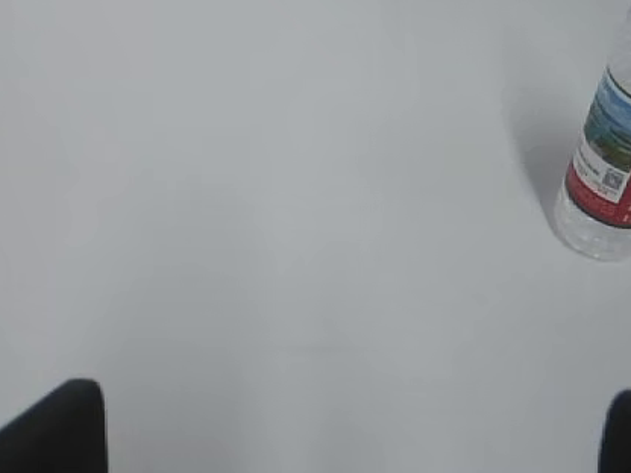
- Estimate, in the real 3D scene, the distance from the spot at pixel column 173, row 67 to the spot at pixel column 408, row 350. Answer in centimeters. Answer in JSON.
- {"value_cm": 31}
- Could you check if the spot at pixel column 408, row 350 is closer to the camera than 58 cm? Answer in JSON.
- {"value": true}
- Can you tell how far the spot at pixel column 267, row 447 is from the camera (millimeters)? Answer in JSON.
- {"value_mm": 373}
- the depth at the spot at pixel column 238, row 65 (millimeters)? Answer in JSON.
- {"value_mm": 587}
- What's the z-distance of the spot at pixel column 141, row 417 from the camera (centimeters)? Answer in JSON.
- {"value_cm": 38}
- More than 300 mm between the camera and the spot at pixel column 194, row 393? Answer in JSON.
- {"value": true}
